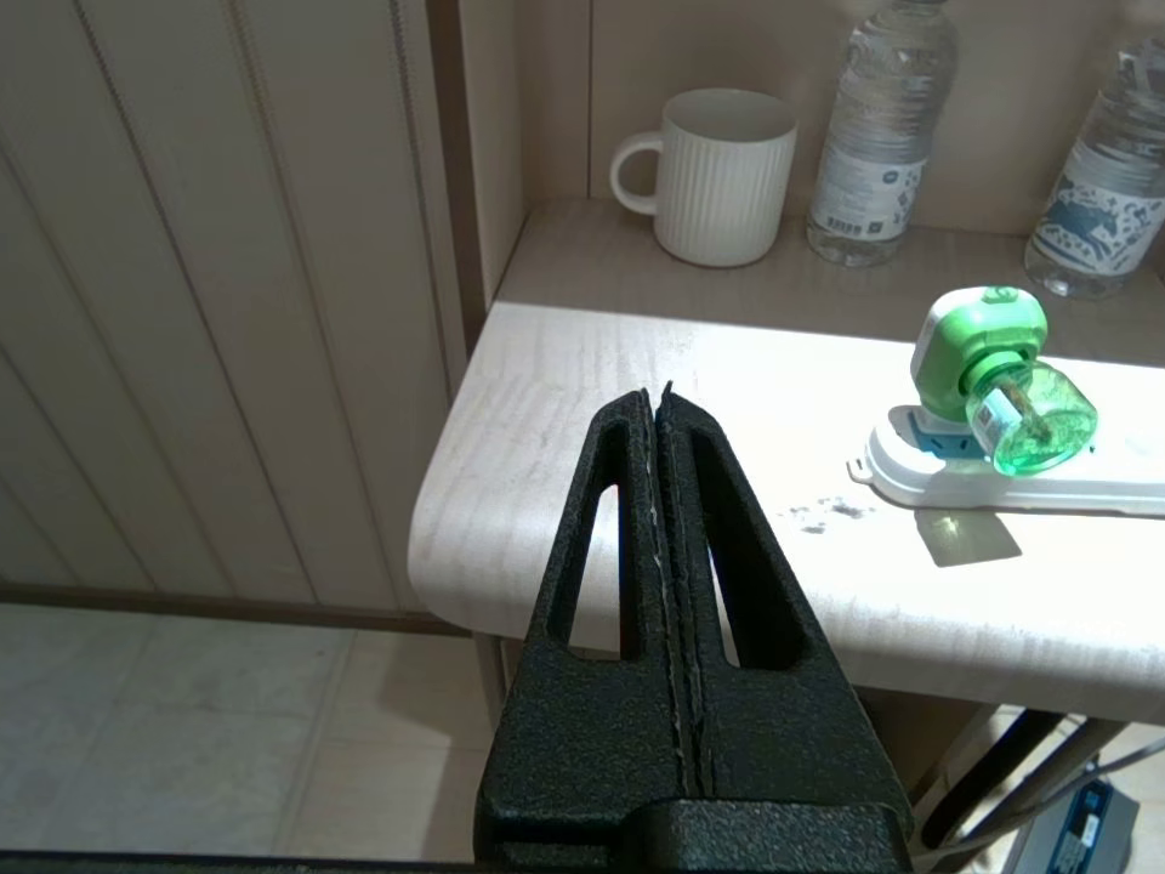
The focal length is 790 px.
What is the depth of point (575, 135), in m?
0.63
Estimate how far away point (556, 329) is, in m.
0.55
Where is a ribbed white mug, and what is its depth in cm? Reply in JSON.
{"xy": [719, 228], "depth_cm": 56.5}
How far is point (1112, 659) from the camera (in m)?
0.38
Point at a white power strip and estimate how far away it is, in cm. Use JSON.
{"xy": [1118, 477], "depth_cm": 41.3}
